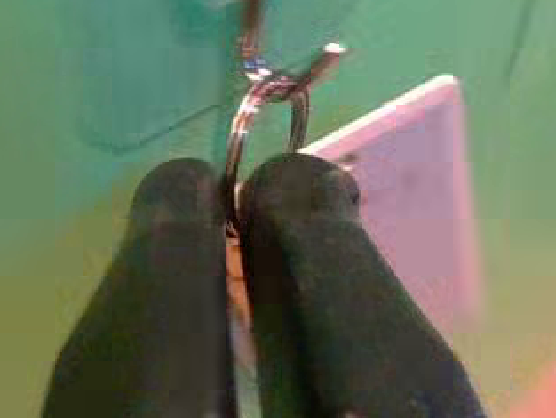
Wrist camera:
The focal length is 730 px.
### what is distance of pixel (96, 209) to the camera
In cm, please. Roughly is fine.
11

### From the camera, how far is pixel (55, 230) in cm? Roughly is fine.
11

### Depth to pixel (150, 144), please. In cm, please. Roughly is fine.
11

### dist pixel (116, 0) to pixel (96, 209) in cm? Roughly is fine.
3

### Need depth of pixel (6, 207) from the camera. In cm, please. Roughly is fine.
10

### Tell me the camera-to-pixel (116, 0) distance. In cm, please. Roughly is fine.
9

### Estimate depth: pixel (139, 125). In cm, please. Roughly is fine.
11

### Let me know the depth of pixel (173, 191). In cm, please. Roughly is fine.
10

